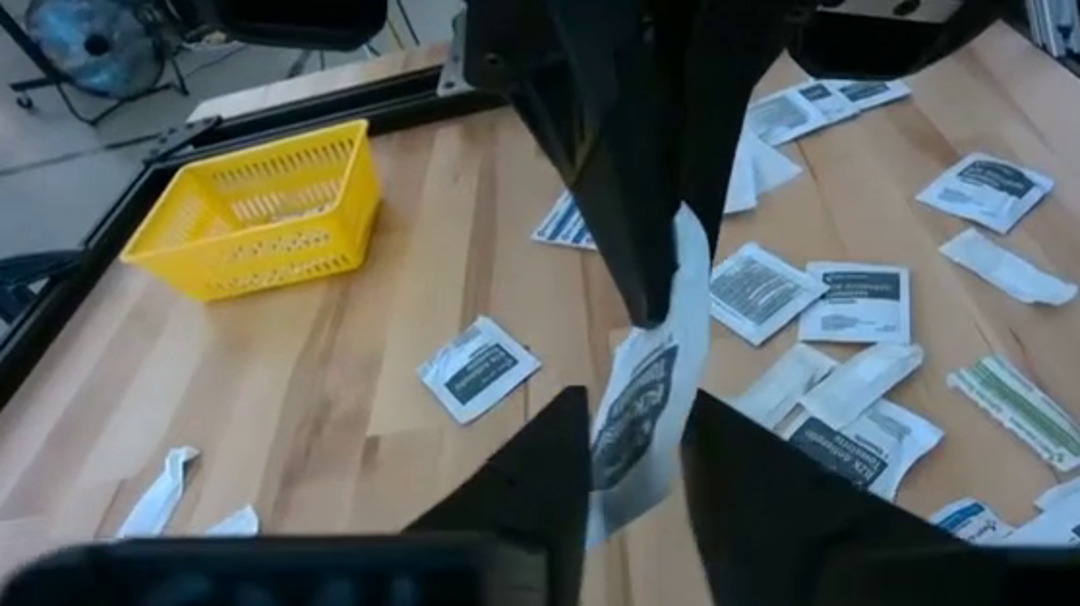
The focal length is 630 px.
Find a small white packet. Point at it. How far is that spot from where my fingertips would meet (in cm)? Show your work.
Where the fingertips would meet: at (636, 413), depth ≈ 11.0 cm
Small white packet: at (484, 364), depth ≈ 33.7 cm
Ahead = object depth − fingertip depth = 33.7 − 11.0 = 22.7 cm
Right of the fingertips ≈ -6.0 cm
Down from the fingertips ≈ 1.4 cm
Distance = √(ahead² + right² + down²) = √(22.7² + (-6.0)² + 1.4²) = 23.5 cm
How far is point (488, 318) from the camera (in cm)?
36.2
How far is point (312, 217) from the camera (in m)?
0.382
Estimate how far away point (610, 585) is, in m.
0.244
